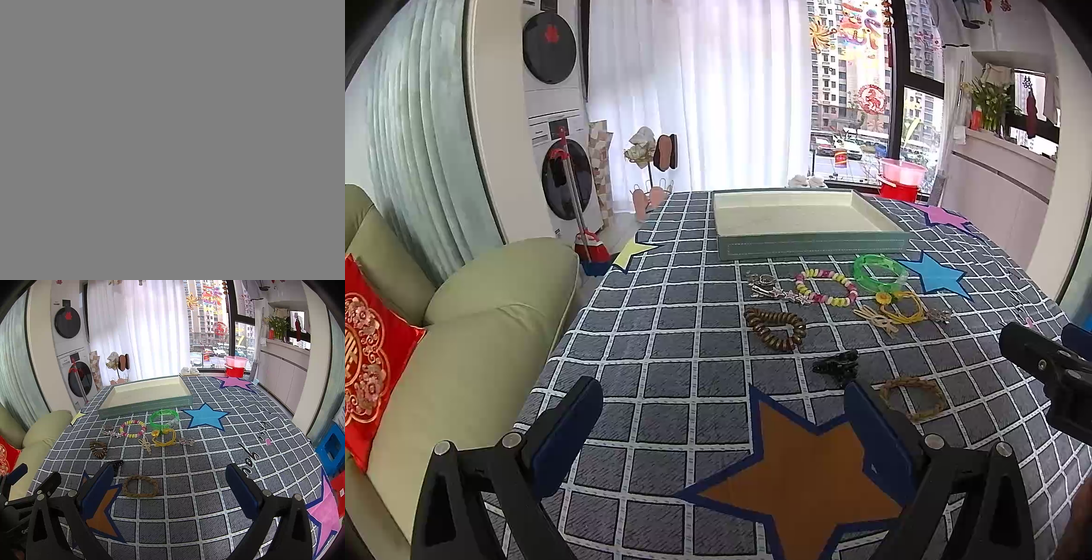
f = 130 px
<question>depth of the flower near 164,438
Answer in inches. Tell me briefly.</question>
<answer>Maybe 11.4 in.</answer>
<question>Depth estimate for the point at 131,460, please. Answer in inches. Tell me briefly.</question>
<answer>9.7 in, roughly.</answer>
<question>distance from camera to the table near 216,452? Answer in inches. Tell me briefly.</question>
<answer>Depth: 9.6 in.</answer>
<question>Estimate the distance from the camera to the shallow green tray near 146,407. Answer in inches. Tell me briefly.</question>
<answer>Close to 14.7 in.</answer>
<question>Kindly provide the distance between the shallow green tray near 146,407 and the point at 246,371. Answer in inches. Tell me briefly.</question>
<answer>I get 86.1 in.</answer>
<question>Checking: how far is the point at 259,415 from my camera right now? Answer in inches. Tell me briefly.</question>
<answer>Estimated at 12.7 in.</answer>
